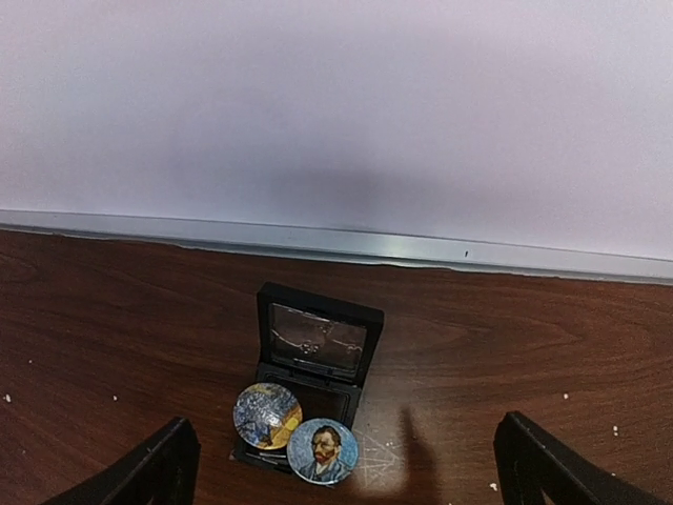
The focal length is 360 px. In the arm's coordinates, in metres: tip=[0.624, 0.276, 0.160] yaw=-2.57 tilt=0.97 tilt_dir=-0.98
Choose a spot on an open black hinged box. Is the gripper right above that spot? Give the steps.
Open black hinged box: at (315, 363)
Where the gripper would land: (352, 444)
Offset right in the picture ≈ -0.022 m
Offset up in the picture ≈ 0.052 m
Picture right, in the arm's axes = (cos(yaw), sin(yaw)) = (cos(-2.57), sin(-2.57)) = (-0.841, -0.541)
Picture up, in the arm's axes = (-sin(yaw), cos(yaw)) = (0.541, -0.841)
Move = offset right · picture right + offset up · picture up = -0.022 · (-0.841, -0.541) + 0.052 · (0.541, -0.841) = (0.047, -0.032) m
Target = tip + move = (0.624, 0.276) + (0.047, -0.032) = (0.671, 0.244) m
Length of the move = √(0.047² + (-0.032)²) = 0.057 m
Lined up (within 0.02 m)? 0.057 ≥ 0.02, so no
